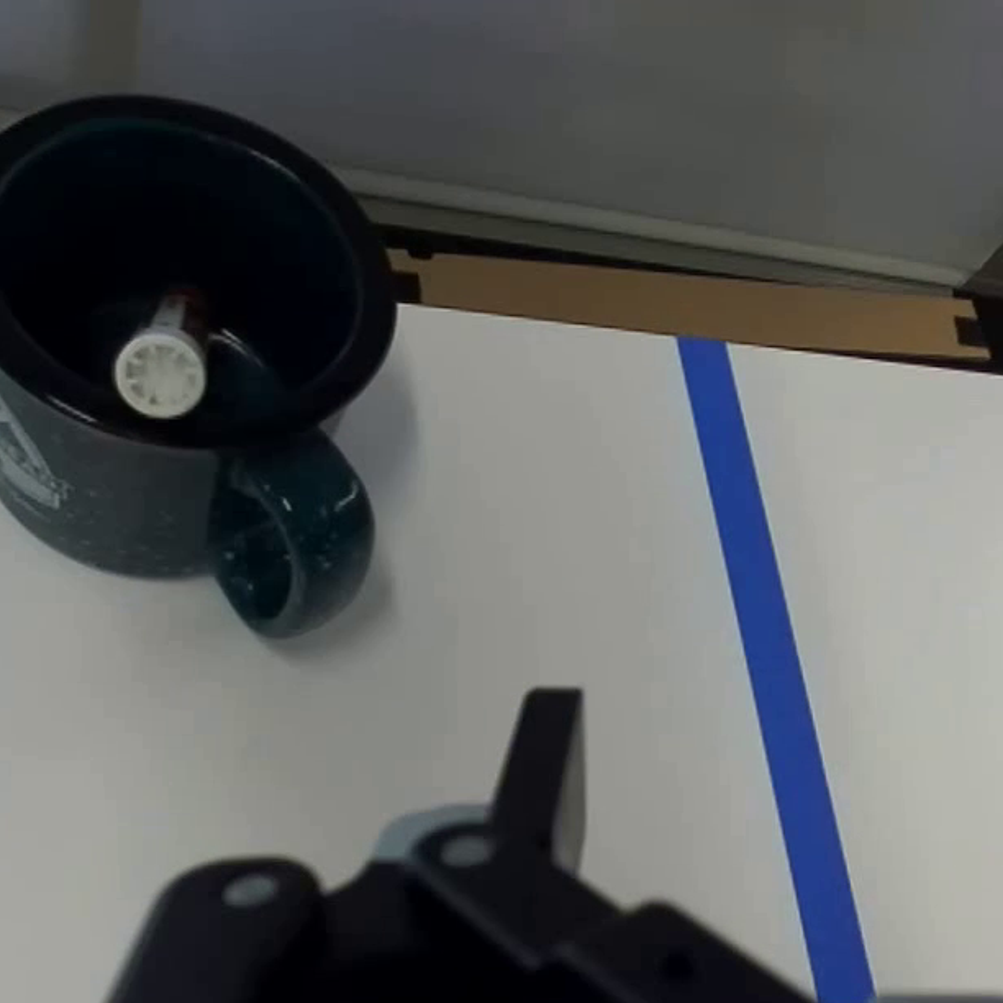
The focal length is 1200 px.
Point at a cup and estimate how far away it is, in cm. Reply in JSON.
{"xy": [107, 489], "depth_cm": 30.3}
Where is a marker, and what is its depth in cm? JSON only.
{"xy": [159, 371], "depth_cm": 26.9}
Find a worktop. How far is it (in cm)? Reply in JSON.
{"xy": [538, 541], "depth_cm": 42.0}
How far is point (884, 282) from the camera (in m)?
1.814
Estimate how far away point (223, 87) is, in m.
1.213
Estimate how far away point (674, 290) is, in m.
1.594
